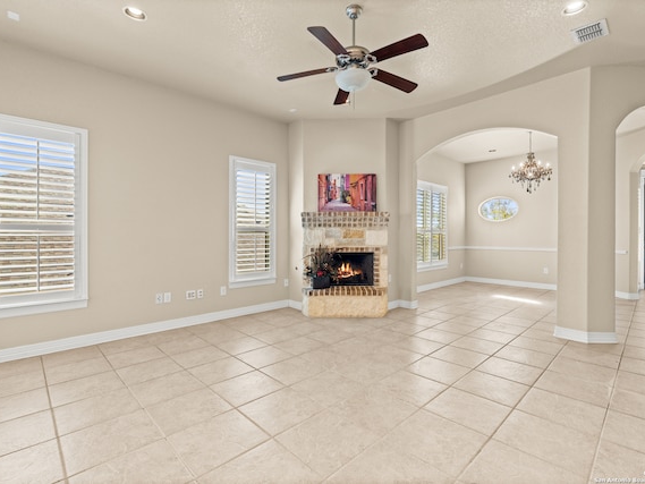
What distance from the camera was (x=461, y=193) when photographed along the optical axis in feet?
28.7

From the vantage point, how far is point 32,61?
345cm

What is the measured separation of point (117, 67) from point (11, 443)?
3702 millimetres

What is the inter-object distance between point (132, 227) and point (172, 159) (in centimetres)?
104

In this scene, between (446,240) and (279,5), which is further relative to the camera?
(446,240)

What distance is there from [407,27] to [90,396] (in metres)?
4.08

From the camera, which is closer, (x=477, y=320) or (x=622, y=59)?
(x=622, y=59)

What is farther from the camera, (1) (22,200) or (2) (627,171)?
(2) (627,171)

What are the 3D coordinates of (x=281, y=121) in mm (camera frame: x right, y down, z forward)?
(-691, -2046, 5643)

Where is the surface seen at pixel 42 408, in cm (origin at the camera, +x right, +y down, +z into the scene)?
(-202, 121, 243)

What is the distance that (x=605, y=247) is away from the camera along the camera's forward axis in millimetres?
3715

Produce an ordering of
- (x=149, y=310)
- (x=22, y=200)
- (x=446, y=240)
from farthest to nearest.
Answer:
(x=446, y=240) → (x=149, y=310) → (x=22, y=200)

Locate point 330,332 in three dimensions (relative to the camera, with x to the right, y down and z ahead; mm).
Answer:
(104, 1163, 4241)

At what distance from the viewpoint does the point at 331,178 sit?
5.39m

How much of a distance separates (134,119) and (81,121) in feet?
1.82

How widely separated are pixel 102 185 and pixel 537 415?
4.71 metres

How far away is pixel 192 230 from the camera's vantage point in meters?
4.65

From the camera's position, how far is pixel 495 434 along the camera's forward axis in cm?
205

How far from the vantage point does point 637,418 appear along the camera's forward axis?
7.22ft

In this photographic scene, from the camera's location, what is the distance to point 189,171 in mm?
4591

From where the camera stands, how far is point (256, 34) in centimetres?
312

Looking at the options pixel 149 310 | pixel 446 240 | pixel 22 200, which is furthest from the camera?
pixel 446 240

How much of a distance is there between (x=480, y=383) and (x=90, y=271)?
4174 millimetres
